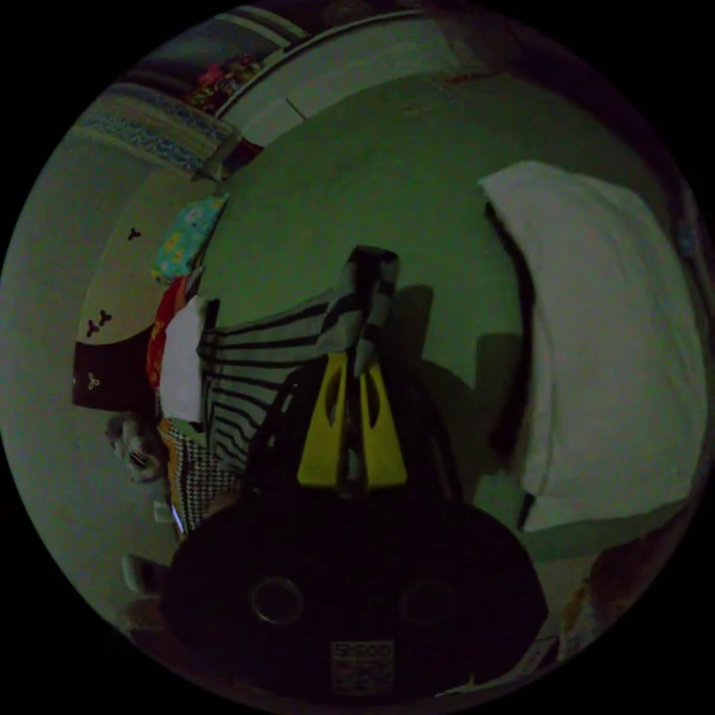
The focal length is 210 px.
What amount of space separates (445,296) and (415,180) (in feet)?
0.830

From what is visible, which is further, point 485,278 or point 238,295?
point 238,295

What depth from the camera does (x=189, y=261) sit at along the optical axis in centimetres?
78.9

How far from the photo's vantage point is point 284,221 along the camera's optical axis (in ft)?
1.557

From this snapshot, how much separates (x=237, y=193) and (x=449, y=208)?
1212mm

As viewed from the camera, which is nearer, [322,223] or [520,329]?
[520,329]

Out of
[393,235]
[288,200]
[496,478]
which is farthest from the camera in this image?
[288,200]

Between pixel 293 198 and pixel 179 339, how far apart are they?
581 mm

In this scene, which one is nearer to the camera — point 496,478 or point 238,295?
point 496,478

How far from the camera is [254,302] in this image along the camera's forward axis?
46.7 centimetres

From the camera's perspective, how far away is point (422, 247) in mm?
274

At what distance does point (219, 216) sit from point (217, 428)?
3.831ft

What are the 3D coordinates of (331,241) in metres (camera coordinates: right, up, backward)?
(-0.056, 0.235, -0.368)

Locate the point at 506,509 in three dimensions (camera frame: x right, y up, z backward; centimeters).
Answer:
(17.6, -17.5, -17.7)

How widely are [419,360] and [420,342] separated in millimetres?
23

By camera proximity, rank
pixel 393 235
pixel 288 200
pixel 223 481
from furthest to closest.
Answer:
pixel 223 481 → pixel 288 200 → pixel 393 235

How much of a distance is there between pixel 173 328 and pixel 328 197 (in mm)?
687

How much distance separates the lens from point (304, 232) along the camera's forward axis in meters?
0.417

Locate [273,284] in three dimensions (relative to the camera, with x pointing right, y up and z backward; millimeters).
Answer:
(-196, 176, -437)

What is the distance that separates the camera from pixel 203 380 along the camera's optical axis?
20.47 inches

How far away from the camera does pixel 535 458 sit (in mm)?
135

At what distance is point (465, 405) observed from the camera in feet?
0.730

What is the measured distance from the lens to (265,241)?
502 mm
